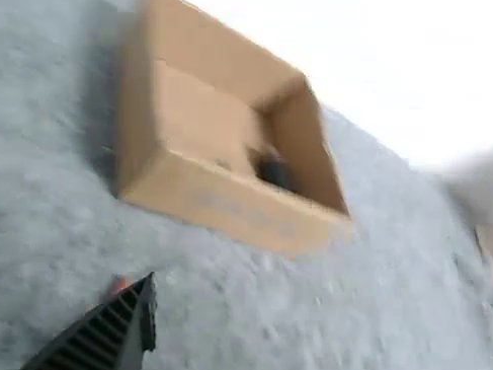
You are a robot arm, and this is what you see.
Can you estimate how wide the box actually is? [inches]

6.4 inches

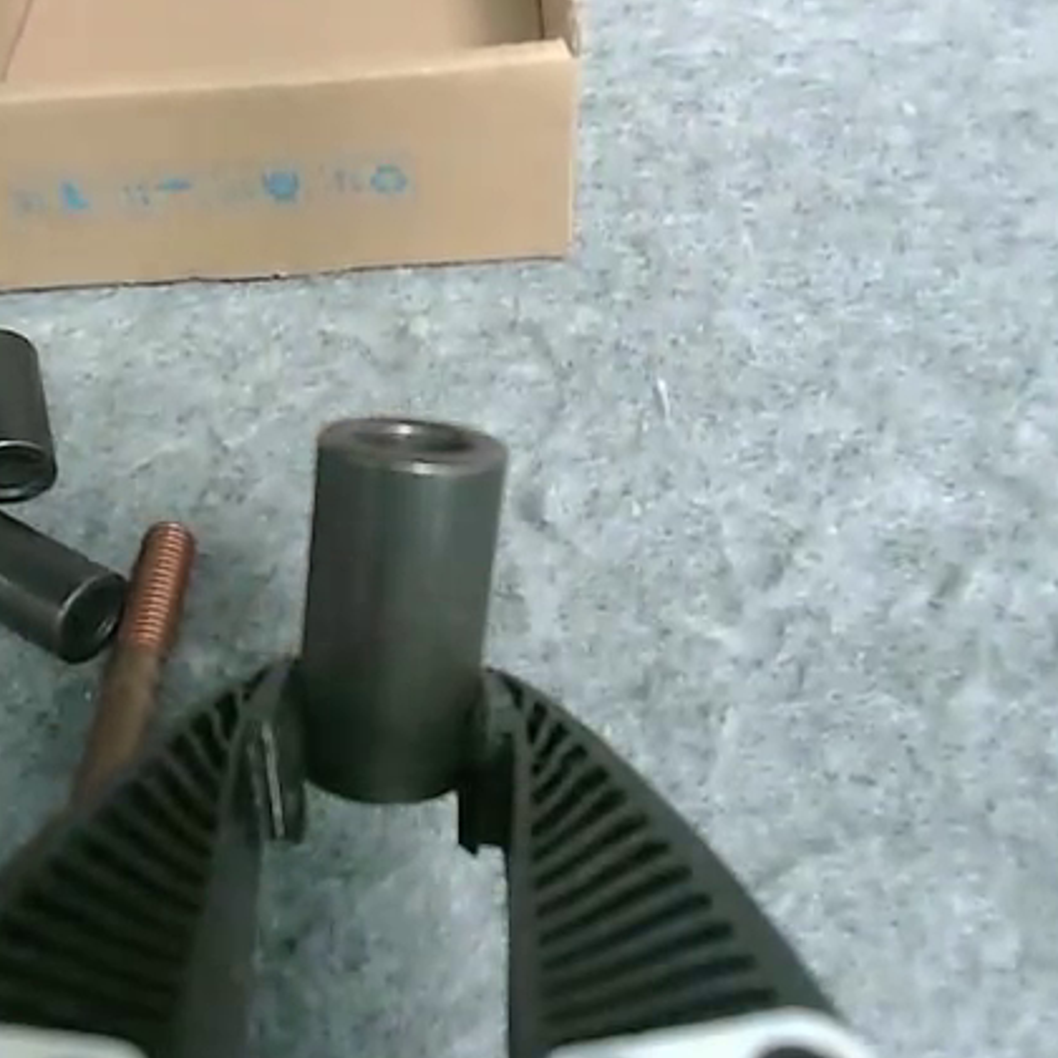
Can you estimate how wide the black sleeve actually is? [inches]

0.7 inches

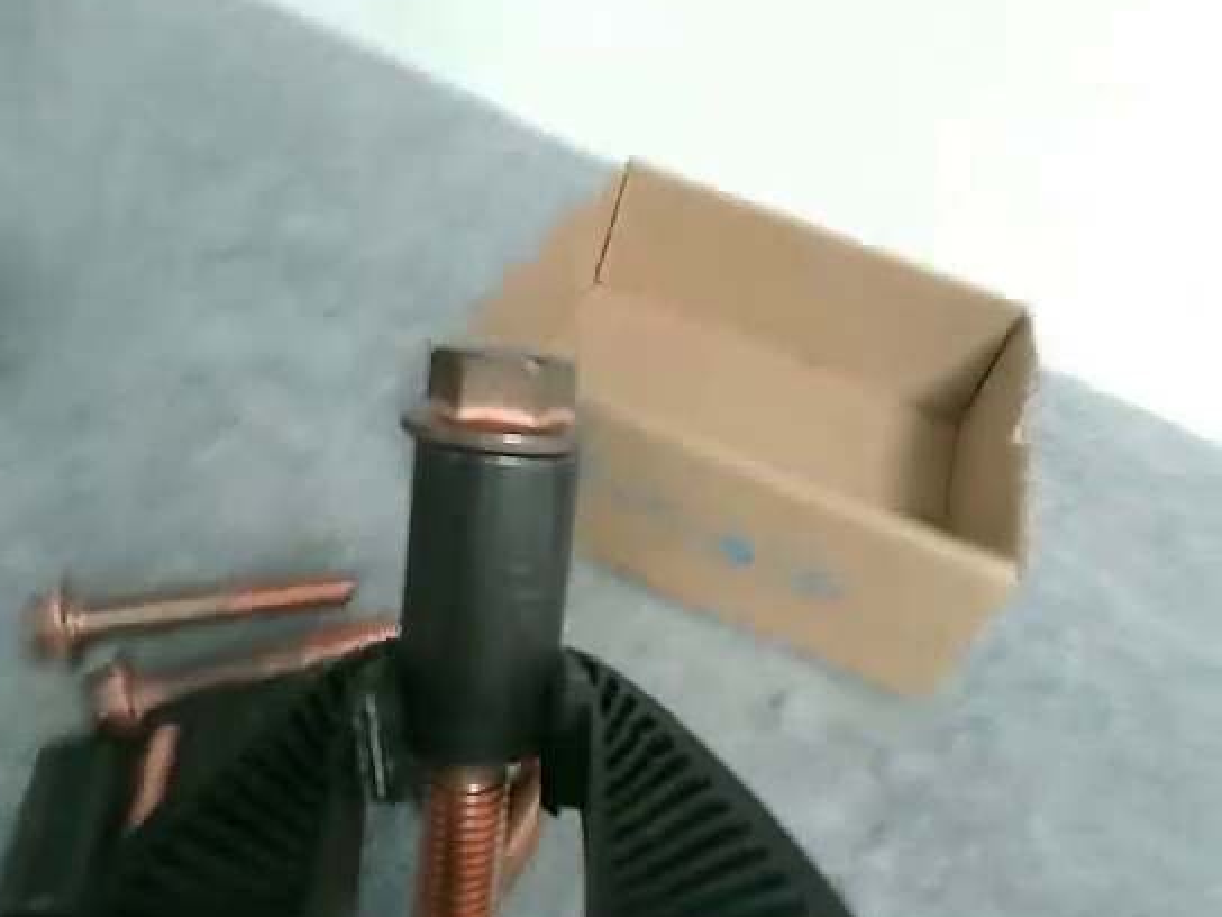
Can you estimate how wide the brown cardboard box actually is? [inches]

6.0 inches

